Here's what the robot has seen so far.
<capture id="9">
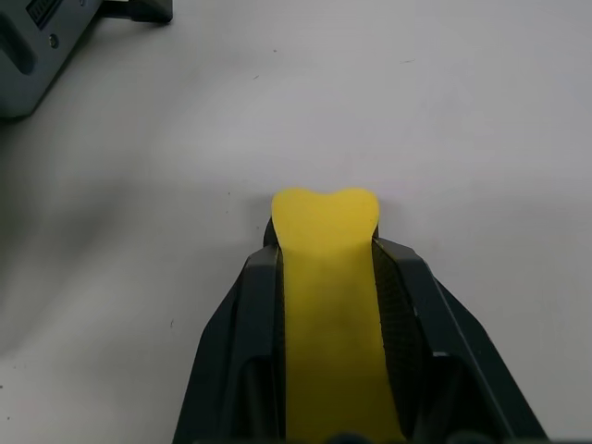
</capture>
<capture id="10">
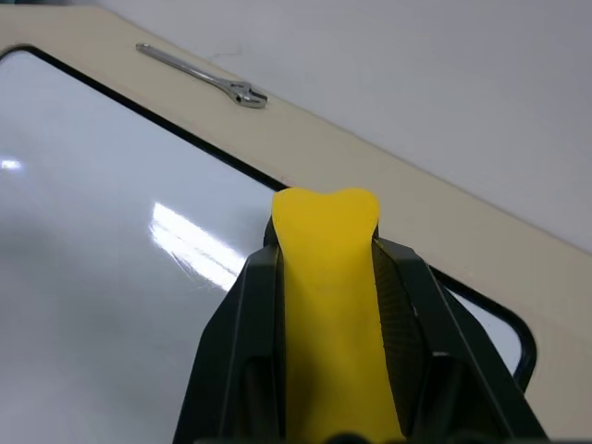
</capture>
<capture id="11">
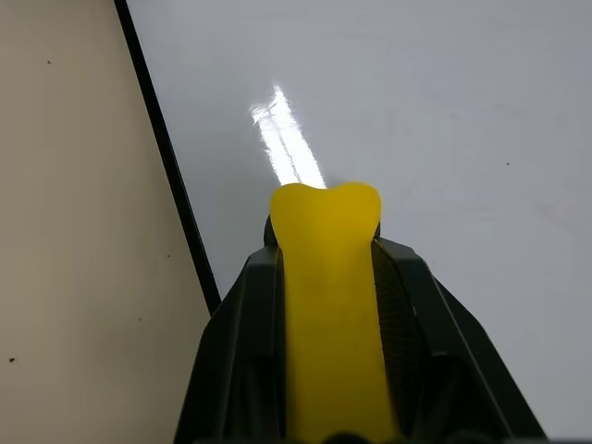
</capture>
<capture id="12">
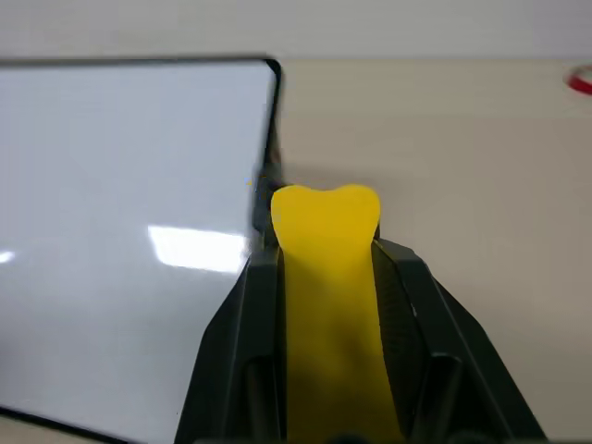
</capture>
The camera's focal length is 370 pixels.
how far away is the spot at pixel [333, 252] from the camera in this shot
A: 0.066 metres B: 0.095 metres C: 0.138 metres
B
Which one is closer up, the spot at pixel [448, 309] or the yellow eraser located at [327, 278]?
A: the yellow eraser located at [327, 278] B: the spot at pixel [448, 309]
B
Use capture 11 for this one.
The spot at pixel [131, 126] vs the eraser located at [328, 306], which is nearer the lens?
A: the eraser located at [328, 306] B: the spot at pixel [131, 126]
A
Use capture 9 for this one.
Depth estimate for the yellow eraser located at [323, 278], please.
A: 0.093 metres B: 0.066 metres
A
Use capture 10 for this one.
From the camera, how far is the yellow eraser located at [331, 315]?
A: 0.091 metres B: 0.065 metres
A
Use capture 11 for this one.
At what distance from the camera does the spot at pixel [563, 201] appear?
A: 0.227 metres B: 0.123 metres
B
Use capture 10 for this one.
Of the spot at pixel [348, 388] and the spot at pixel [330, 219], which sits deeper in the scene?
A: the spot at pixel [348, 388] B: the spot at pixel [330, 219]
B
